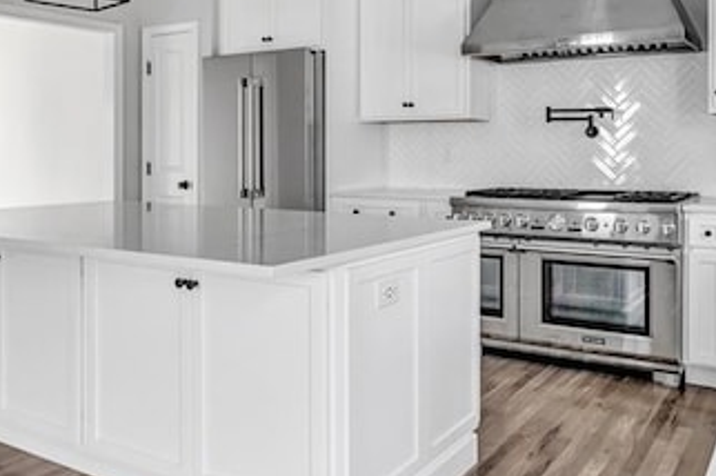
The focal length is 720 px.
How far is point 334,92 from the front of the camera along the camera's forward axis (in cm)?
469

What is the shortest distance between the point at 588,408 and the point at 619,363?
502 mm

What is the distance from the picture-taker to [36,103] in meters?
7.48

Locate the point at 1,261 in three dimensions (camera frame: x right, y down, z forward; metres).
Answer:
(-1.34, 0.08, 2.93)

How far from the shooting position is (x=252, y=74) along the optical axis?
483cm

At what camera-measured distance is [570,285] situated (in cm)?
381

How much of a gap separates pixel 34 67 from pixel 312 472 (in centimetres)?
666

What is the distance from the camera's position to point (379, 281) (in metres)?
2.19

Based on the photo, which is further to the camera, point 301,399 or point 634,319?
point 634,319

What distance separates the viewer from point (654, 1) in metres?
3.52

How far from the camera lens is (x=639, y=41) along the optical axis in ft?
11.6

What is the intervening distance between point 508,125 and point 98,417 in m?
3.01

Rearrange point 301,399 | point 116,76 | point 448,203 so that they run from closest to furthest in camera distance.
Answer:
point 301,399, point 448,203, point 116,76

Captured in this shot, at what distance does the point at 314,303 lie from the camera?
2038 millimetres

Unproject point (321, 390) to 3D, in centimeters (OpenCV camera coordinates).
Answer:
(-9, 42, 205)

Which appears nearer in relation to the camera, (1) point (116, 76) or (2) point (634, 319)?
(2) point (634, 319)

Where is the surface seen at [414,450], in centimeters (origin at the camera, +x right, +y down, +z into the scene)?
(19, 69, 240)

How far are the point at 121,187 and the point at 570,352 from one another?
138 inches

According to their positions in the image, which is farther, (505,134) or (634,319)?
(505,134)

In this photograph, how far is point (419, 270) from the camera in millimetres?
2385

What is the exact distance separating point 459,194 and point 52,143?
15.3 feet

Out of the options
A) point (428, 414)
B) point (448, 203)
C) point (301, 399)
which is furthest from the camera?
point (448, 203)

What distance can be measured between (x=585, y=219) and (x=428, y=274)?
62.8 inches
